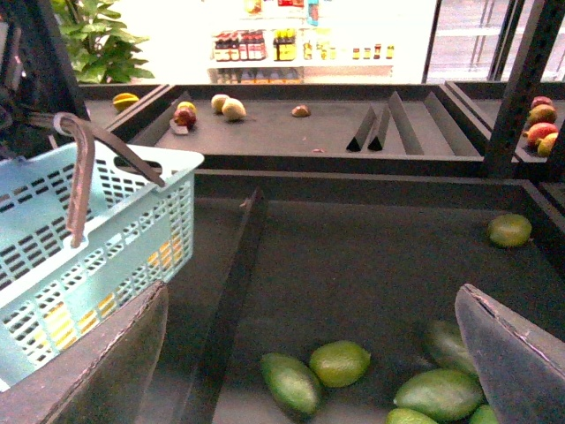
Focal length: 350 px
**Question:** How far does the hand need to go straight ahead to be even with the basket at column 59, row 289?
**Answer:** 18.4 cm along the approach axis.

**Question:** How much lateral travel brings the tool tip in line with the basket at column 59, row 289?
**Answer:** Just about 22.8 cm left.

